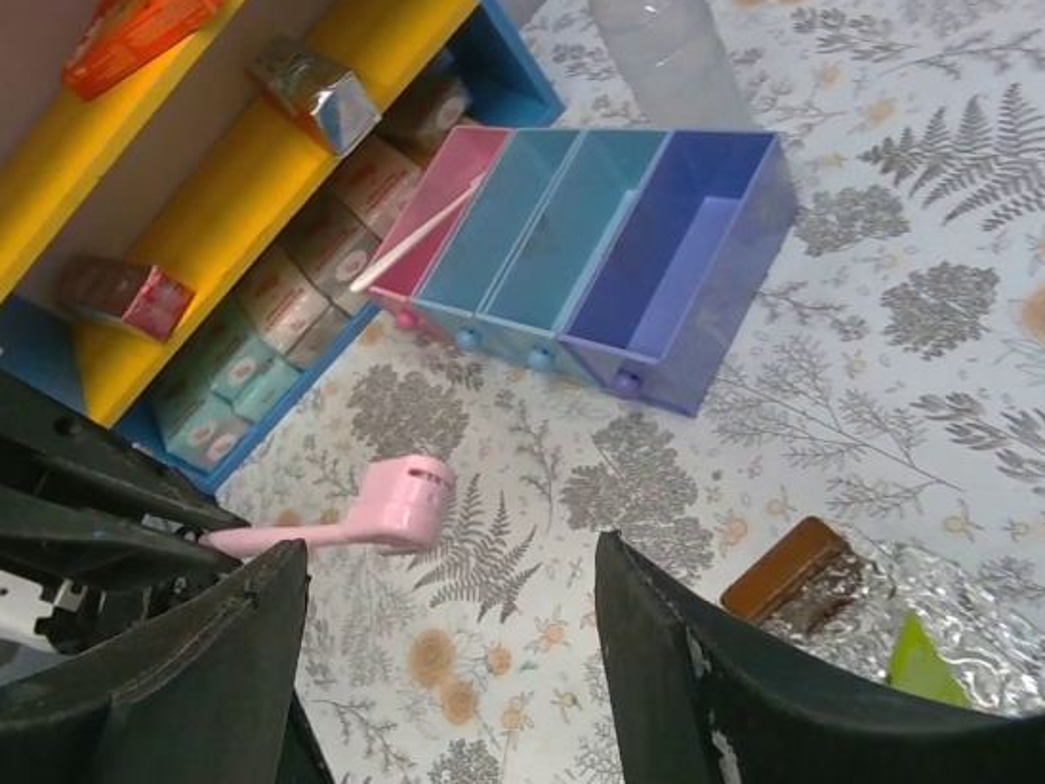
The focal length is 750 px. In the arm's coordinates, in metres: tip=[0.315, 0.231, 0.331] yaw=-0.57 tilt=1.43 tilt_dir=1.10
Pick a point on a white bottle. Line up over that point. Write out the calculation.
White bottle: at (658, 33)
Where the gripper would land: (806, 757)
Gap right in the image ≈ 0.032 m (as if seen from straight overhead; perspective puts the point's pixel left of the landing spot)
Gap up in the image ≈ 0.391 m
Image right, in the arm's axes = (cos(yaw), sin(yaw)) = (cos(-0.57), sin(-0.57)) = (0.842, -0.540)
Image up, in the arm's axes = (-sin(yaw), cos(yaw)) = (0.540, 0.842)
Move = gap right × image right + gap up × image up = 0.032 × (0.842, -0.540) + 0.391 × (0.540, 0.842) = (0.238, 0.312) m
New position = tip + move = (0.315, 0.231) + (0.238, 0.312) = (0.553, 0.543) m
Length of the move = √(0.238² + 0.312²) = 0.392 m
Lined up before the move (within 0.02 m)? 0.392 ≥ 0.02, so no
